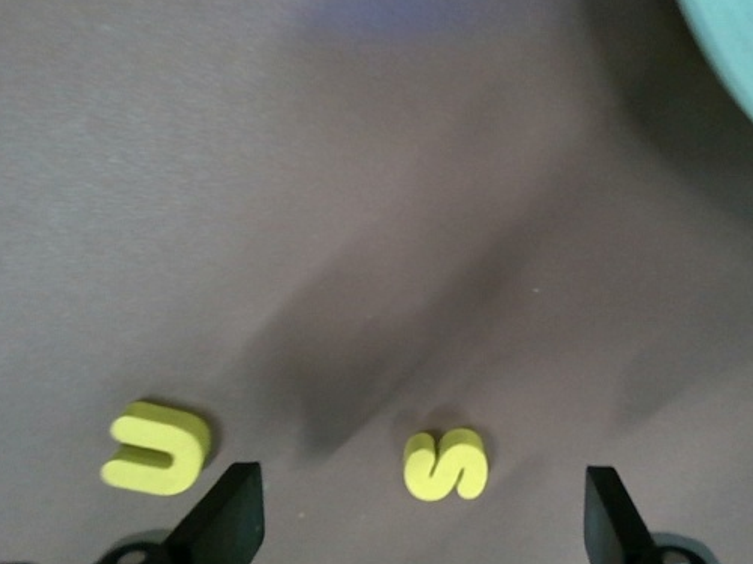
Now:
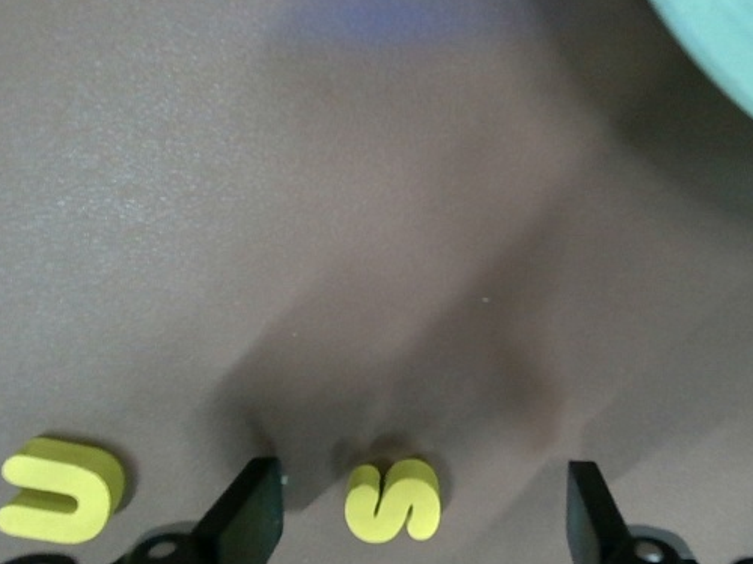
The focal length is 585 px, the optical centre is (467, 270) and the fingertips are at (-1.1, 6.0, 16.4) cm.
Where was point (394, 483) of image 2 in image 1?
[448, 449]
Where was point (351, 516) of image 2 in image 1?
[409, 477]
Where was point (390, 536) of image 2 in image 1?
[443, 495]
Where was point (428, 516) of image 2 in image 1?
[476, 478]
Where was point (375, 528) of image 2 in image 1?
[430, 488]
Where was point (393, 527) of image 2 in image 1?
[446, 487]
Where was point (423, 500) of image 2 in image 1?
[473, 464]
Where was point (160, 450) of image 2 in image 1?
[239, 415]
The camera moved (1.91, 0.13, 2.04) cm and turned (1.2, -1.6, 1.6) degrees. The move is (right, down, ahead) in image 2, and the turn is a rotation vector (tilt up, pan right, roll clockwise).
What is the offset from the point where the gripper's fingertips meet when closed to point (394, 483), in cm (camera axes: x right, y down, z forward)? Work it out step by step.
Match in image 1: (448, 449)
Lens distortion: small
Corrected for the turn = (448, 449) rotated by (-1.2, 1.6, -1.6) degrees = (469, 463)
Shift in x = 469 − 394 = 75 px
Pixels from centre = 469 − 467 = 2 px
Depth = (focal length × move right − pixels from centre × move ahead) / shift = (585 × 1.91 − 2 × 2.04) / 75 = (1117.35 − 4.08) / 75 = 1113.27 / 75 = 14.8 cm
Right of the camera = (x − centre x) × depth / focal length = (394 − 467) × 14.8 / 585 = -1.8 cm
Down from the camera = (y − centre y) × depth / focal length = (483 − 270) × 14.8 / 585 = 5.4 cm
From the fingertips = (right, down, depth) − fingertips = (-1.8, 5.4, 14.8) − (-1.1, 6.0, 16.4) = (-0.7, -0.6, -1.6) cm
Between the fingers? yes
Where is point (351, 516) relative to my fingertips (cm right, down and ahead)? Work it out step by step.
Match in image 1: (409, 477)
Lens distortion: small
Corrected for the turn = (409, 477) rotated by (-1.2, 1.6, -1.6) degrees = (431, 492)
Shift in x = 431 − 351 = 80 px
Pixels from centre = 431 − 467 = -36 px
Depth = (focal length × move right − pixels from centre × move ahead) / shift = (585 × 1.91 − (-36) × 2.04) / 80 = (1117.35 − (-73.44)) / 80 = 1190.79 / 80 = 14.9 cm
Right of the camera = (x − centre x) × depth / focal length = (351 − 467) × 14.9 / 585 = -3.0 cm
Down from the camera = (y − centre y) × depth / focal length = (516 − 270) × 14.9 / 585 = 6.3 cm
From the fingertips = (right, down, depth) − fingertips = (-3.0, 6.3, 14.9) − (-1.1, 6.0, 16.4) = (-1.9, 0.3, -1.5) cm
Between the fingers? yes
